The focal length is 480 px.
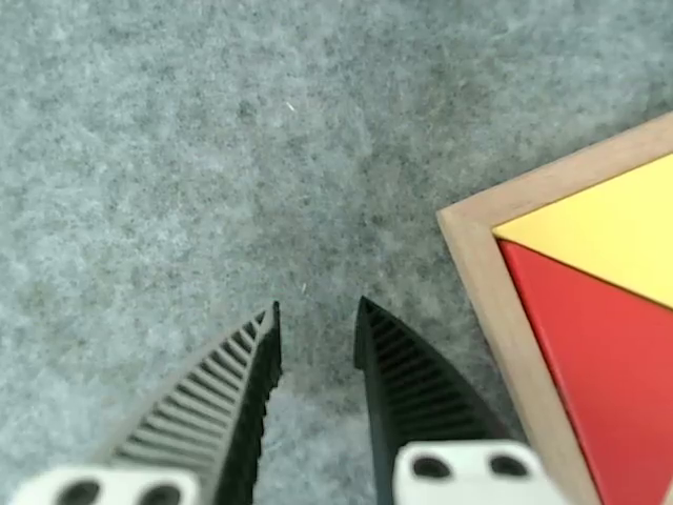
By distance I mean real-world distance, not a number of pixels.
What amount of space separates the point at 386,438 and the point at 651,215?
0.307ft

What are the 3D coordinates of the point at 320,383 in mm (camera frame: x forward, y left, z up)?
(129, 2, -37)

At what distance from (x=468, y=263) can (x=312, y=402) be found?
5.6cm

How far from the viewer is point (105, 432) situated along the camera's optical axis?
12.7 centimetres

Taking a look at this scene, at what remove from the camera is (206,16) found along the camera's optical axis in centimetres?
12.4

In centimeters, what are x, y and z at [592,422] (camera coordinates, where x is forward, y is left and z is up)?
(12.5, -6.9, -4.6)

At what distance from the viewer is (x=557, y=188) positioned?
12.4cm

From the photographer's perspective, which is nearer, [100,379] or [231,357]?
[231,357]

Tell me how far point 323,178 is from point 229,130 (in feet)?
0.09

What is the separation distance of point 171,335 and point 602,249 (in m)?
0.11

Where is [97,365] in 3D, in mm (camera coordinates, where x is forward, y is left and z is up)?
(127, 60, -31)

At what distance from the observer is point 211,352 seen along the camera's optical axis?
102 millimetres

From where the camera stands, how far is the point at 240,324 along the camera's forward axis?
111 mm

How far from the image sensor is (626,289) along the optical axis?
124mm

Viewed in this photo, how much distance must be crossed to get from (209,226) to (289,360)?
1.63 inches

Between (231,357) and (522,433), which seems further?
(522,433)

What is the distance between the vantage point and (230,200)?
0.415 ft

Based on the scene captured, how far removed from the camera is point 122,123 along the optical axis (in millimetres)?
124

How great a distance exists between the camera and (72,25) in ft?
0.40
